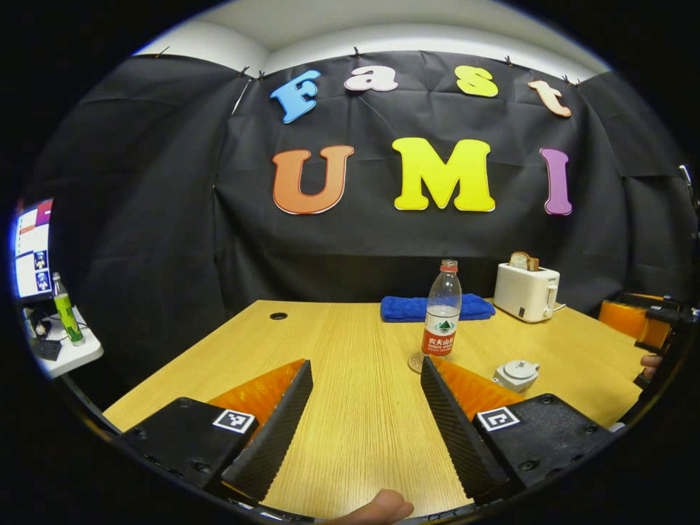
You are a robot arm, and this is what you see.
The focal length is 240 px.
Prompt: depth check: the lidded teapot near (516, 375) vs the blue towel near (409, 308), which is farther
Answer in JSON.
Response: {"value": "blue towel"}

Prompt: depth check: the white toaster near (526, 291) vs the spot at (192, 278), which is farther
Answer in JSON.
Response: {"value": "spot at (192, 278)"}

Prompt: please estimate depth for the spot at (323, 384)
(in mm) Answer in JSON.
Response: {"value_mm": 323}

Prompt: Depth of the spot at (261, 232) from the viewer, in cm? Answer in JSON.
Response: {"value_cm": 75.6}

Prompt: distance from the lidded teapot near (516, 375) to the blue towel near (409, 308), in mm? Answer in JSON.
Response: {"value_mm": 420}

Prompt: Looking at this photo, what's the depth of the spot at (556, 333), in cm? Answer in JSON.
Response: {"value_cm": 38.3}

